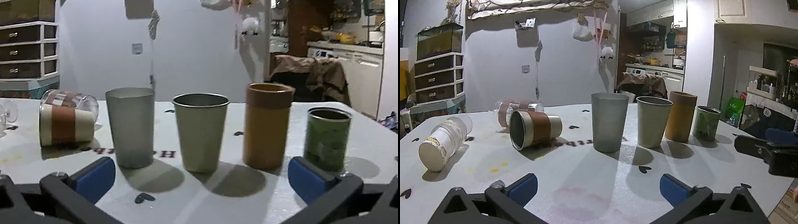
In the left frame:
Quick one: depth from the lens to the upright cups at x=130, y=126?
14.4 inches
